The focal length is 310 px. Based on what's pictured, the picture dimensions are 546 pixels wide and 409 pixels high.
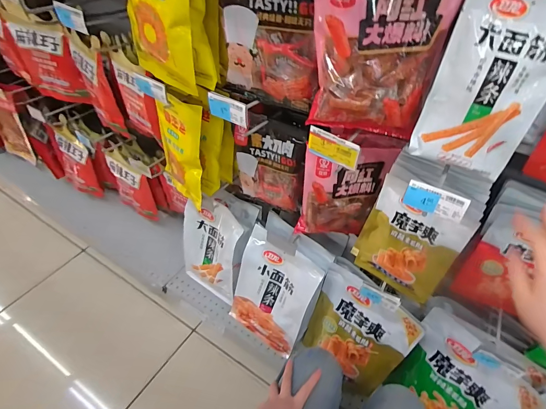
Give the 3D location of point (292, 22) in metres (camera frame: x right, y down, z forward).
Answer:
(0.030, -0.266, 0.458)

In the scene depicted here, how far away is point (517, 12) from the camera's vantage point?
13.05 inches

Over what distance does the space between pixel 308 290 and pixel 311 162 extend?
1.132 feet

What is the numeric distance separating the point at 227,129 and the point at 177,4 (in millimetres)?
285

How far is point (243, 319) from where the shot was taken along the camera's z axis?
992mm

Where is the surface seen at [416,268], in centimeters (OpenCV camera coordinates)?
(28.1, 12.6, 58.2)

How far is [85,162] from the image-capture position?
1.238 metres

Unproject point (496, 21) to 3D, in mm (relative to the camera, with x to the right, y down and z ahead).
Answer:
(264, -217, 343)

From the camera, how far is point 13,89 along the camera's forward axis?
1184 millimetres

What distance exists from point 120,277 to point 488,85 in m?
1.714

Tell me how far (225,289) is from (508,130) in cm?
83.8

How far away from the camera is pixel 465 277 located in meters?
0.626

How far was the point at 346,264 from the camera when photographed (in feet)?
2.520

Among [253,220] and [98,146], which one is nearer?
[253,220]

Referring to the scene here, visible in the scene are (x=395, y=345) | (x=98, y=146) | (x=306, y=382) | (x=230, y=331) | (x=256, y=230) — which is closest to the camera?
(x=306, y=382)

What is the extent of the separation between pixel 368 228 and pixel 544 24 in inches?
16.28

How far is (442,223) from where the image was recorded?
1.677 feet

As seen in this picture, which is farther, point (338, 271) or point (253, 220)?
point (253, 220)

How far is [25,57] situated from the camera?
1.059 meters

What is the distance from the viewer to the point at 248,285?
90.2 cm

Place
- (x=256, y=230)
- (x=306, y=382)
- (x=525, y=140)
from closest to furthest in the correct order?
(x=525, y=140), (x=306, y=382), (x=256, y=230)

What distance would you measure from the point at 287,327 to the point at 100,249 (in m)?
0.994

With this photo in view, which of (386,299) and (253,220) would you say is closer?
(386,299)
